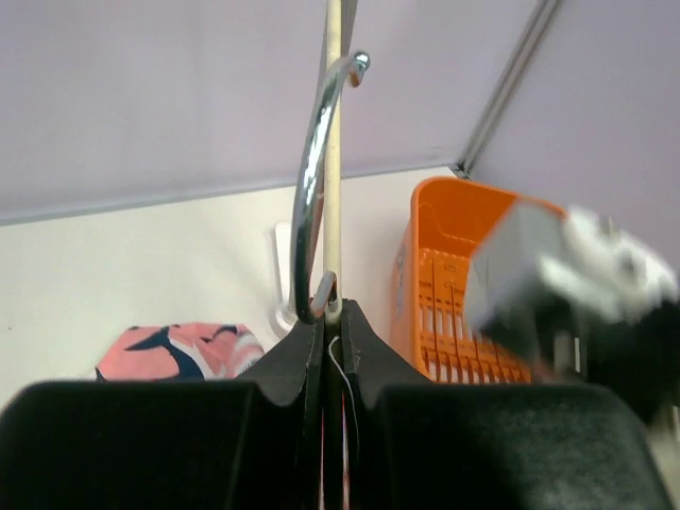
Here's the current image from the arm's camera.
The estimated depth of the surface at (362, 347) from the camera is 3.8 in.
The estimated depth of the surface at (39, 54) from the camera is 19.2 in.
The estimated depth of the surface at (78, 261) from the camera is 23.0 in.
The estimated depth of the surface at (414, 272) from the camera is 18.7 in.
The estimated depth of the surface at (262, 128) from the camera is 27.5 in.
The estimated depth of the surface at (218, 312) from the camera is 22.7 in.
